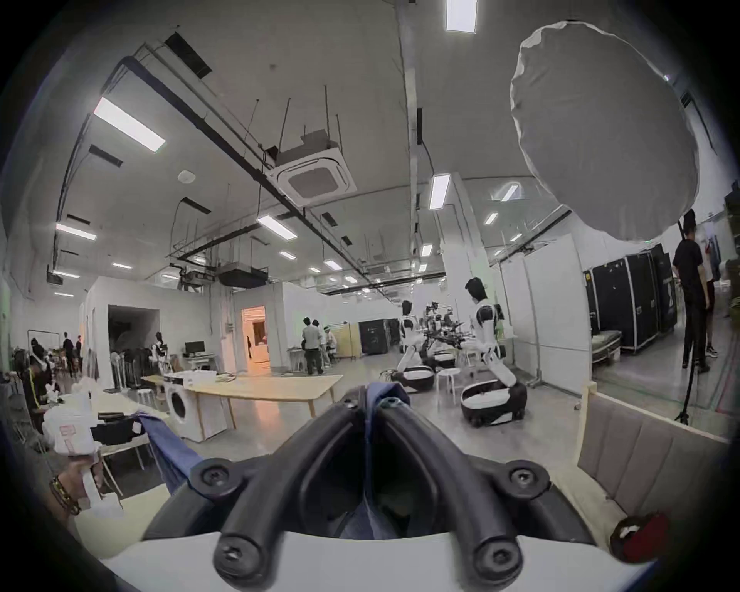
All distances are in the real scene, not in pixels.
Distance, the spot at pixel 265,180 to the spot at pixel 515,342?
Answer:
4.82 meters.
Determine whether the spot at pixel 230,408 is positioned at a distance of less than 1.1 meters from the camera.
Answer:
No.
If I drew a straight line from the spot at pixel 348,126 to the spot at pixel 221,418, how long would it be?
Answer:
5.61 meters.
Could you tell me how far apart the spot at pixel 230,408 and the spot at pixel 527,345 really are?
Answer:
4.35 meters.
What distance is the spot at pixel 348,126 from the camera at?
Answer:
3.68 meters.
